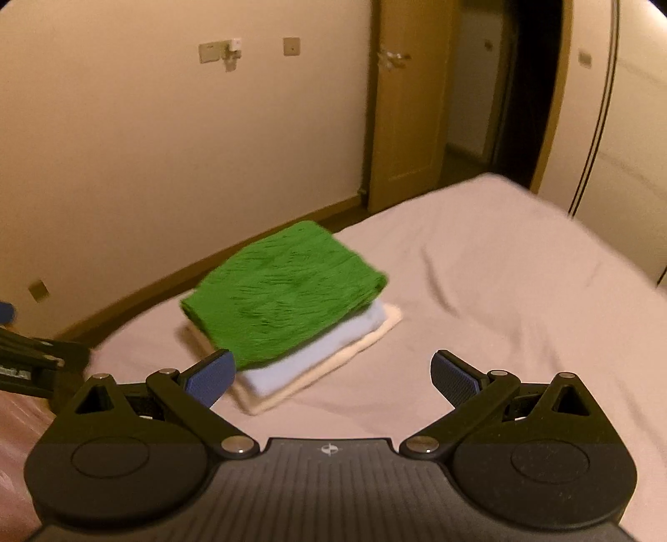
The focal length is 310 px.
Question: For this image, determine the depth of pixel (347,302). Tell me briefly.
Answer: The distance between the lens and pixel (347,302) is 45.6 cm.

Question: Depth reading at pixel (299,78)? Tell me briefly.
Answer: Relative to the camera, pixel (299,78) sits at a depth of 116.4 cm.

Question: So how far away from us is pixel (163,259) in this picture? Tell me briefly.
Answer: Along the camera's viewing axis, pixel (163,259) is 125.6 cm out.

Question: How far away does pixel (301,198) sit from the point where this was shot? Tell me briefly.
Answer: From where the picture was taken, pixel (301,198) is about 155.3 cm away.

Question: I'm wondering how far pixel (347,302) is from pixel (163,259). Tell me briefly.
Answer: The distance from pixel (163,259) to pixel (347,302) is 114.3 cm.

